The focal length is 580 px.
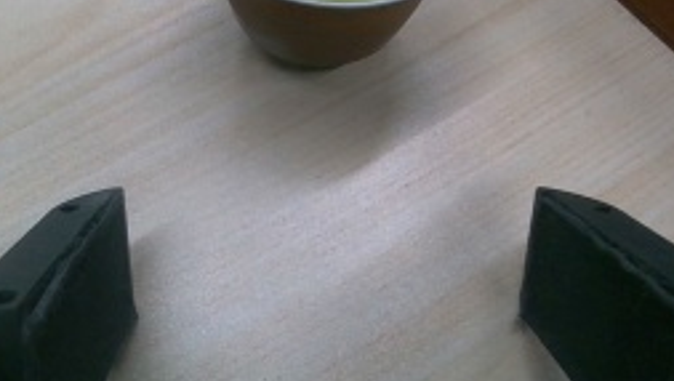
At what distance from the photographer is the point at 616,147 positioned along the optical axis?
0.133 meters

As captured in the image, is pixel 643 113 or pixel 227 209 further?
pixel 643 113

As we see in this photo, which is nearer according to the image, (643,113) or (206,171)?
(206,171)

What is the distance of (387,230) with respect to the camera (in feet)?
0.384

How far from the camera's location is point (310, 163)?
0.121m

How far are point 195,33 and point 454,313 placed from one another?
0.082 metres

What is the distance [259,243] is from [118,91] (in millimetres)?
46

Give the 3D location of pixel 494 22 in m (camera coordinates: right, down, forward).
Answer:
(0.037, -0.040, 0.143)

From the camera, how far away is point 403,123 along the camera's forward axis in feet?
0.419

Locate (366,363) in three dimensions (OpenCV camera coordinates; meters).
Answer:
(0.005, 0.031, 0.106)

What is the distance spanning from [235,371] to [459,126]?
0.070 metres

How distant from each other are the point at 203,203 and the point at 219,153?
1.2cm

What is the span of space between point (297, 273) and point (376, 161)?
30 mm

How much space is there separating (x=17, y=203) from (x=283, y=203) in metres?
0.053

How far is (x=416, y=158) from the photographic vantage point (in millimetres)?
125

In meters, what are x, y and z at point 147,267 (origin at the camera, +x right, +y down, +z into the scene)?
(-0.036, 0.015, 0.107)

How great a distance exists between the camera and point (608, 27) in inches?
5.78

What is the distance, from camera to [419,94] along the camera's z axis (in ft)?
0.432

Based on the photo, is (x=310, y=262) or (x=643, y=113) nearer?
(x=310, y=262)

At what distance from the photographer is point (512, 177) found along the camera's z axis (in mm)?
126

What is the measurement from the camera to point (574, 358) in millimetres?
84
